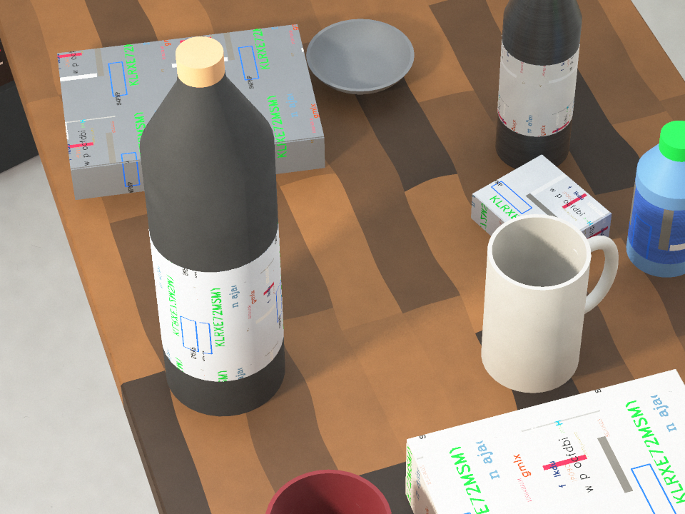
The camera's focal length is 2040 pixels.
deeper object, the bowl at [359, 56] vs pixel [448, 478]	bowl at [359, 56]
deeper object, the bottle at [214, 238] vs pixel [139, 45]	pixel [139, 45]
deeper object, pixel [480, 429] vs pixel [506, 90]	pixel [506, 90]
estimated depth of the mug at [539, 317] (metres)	1.42
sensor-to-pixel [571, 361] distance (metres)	1.48
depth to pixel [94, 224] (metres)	1.60
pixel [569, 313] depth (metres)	1.43
